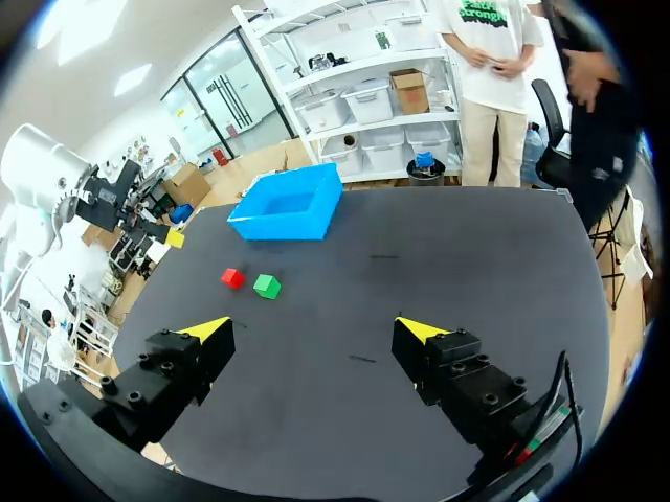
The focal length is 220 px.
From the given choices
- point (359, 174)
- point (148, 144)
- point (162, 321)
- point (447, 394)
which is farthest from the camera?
point (148, 144)

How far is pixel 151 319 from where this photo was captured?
1.513 ft

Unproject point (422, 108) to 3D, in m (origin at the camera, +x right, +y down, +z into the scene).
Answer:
(0.595, -0.816, 1.043)

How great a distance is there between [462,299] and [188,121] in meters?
5.089

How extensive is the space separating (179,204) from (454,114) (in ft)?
12.402

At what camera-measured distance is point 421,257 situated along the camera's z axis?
30.9cm

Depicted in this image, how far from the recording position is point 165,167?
117.64 inches

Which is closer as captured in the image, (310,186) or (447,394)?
(447,394)

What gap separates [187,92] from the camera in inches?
115.62

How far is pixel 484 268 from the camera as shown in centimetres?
25.1

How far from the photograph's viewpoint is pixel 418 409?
17.6cm

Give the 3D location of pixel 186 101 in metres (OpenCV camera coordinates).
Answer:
(-2.698, -2.837, 3.095)

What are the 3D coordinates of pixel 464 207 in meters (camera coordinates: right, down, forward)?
(0.254, -0.066, 0.335)

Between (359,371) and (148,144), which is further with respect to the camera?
(148,144)

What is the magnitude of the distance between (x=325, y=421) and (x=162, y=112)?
221.21 inches

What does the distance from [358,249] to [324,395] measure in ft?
0.773

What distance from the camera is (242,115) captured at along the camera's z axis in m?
3.272

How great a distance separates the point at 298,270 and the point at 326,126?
1.275 meters

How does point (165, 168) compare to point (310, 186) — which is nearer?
point (310, 186)

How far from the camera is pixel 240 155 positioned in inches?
155.29

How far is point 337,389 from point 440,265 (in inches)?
8.65

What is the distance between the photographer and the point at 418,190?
410 millimetres

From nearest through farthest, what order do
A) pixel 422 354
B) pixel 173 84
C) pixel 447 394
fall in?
1. pixel 447 394
2. pixel 422 354
3. pixel 173 84
